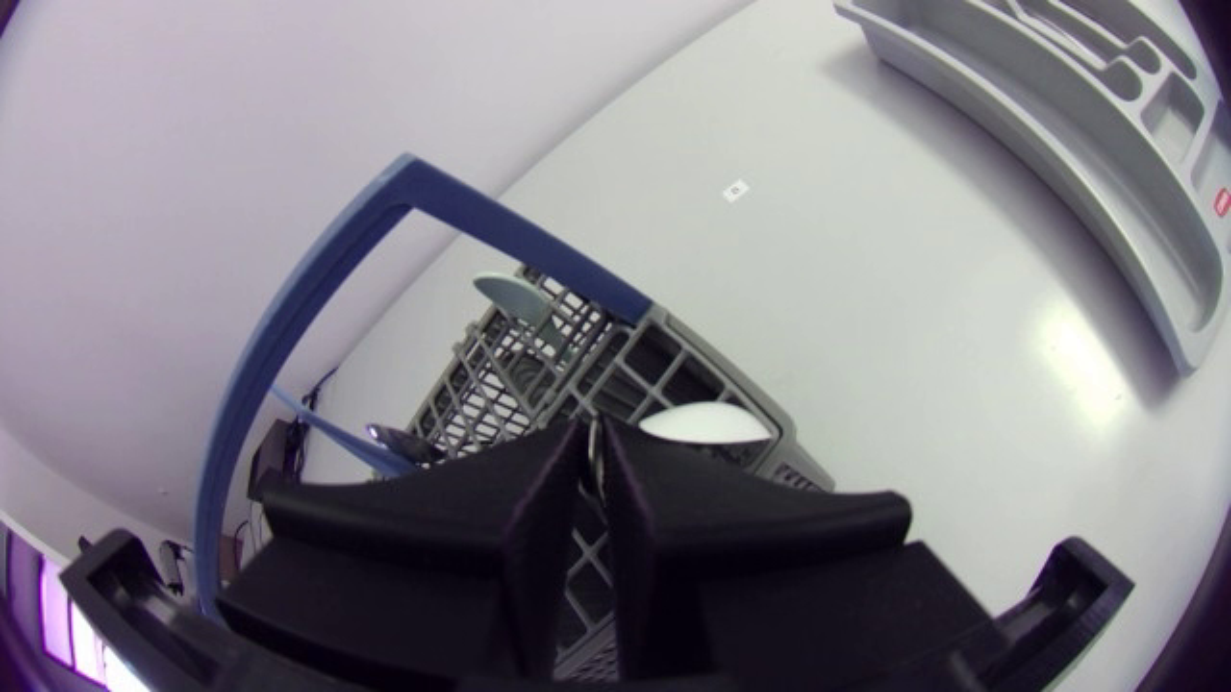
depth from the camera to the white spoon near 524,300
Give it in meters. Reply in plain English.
The distance from the camera to the white spoon near 524,300 comes out to 0.172 meters.
